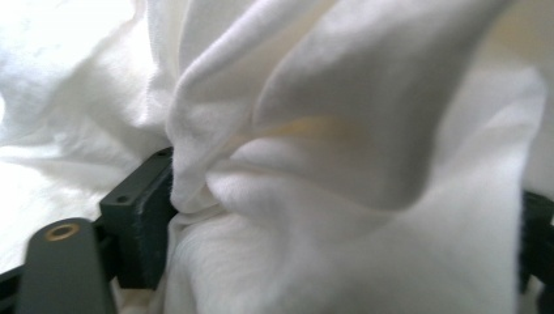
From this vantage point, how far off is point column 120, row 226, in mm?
70 millimeters
